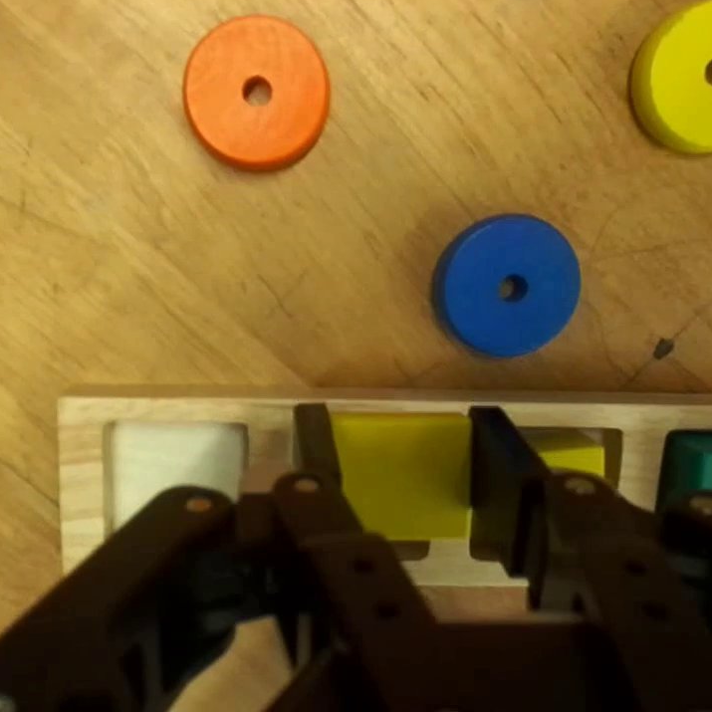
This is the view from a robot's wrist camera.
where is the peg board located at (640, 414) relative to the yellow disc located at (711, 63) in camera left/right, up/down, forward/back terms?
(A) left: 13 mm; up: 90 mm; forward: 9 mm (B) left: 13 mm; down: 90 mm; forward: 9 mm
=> B
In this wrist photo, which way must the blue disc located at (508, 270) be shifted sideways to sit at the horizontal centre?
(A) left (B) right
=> A
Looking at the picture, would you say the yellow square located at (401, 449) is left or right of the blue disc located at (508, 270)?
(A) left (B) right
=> A
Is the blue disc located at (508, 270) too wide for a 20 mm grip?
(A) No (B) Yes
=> B
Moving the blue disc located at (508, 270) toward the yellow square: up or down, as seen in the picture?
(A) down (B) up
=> A
